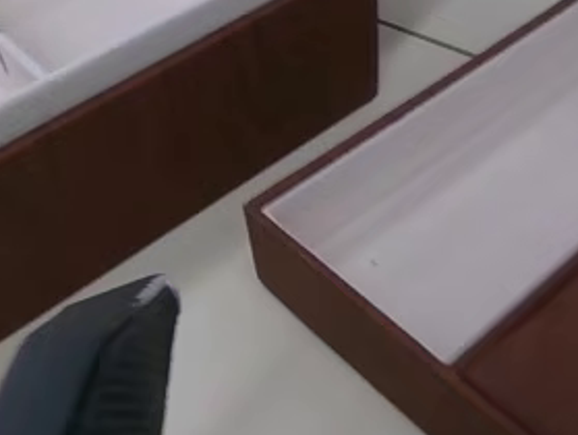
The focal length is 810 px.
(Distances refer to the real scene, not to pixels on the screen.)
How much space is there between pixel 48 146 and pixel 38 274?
3.7 centimetres

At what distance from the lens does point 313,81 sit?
0.235 m

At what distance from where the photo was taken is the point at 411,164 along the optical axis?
8.85 inches

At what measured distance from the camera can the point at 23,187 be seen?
189mm

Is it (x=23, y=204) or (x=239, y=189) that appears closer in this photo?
(x=23, y=204)

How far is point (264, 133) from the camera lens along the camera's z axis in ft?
0.765

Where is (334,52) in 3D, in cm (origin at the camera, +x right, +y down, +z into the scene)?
(1.4, -4.7, 23.5)

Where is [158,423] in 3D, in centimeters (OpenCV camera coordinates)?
(-1.4, 2.3, 9.0)

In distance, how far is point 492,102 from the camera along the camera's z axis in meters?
0.233

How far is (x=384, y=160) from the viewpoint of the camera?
8.51 inches

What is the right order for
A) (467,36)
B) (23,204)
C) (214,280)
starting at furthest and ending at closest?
(467,36) → (214,280) → (23,204)

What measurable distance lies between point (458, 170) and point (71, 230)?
0.107 meters

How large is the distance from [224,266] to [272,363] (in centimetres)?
3.4

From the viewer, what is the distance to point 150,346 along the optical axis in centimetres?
8.9

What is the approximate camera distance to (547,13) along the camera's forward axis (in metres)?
0.239

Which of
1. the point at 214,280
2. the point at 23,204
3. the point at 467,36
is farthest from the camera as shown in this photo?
the point at 467,36

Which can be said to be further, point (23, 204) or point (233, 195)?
point (233, 195)

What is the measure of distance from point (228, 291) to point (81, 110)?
6.0 cm

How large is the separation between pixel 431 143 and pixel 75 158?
0.316ft

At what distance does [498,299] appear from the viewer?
196 millimetres

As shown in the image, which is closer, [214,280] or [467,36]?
[214,280]

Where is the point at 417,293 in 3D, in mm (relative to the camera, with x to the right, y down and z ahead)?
(32, 19, 201)

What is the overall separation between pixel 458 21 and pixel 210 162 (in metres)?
0.114
